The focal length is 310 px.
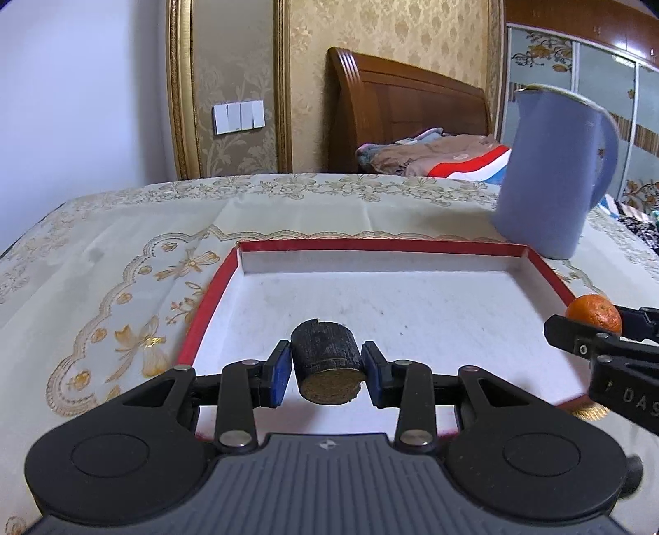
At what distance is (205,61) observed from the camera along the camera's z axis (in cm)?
65.6

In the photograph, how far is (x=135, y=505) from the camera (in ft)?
0.114

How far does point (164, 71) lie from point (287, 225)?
64.6 cm

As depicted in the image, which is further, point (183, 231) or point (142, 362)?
point (183, 231)

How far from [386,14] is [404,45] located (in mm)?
213

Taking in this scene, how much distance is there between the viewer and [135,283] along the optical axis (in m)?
0.283

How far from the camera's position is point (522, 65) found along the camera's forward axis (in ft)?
7.426

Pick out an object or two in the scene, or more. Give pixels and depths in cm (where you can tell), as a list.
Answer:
- orange (593, 311)
- blue jug (552, 172): 30.1 cm
- red tray (382, 246): 28.9 cm

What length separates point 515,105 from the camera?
2567 mm

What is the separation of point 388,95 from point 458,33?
3.762ft

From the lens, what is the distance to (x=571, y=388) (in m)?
0.175

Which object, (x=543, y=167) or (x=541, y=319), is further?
(x=543, y=167)

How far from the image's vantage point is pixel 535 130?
0.300 m

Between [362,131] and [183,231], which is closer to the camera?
[183,231]

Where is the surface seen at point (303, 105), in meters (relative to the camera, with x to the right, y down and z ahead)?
(-0.081, -0.609, 0.999)

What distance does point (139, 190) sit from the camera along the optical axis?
1.764 feet

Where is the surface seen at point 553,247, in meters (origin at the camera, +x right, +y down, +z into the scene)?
(0.310, -0.036, 0.337)

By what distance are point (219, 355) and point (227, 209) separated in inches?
10.49
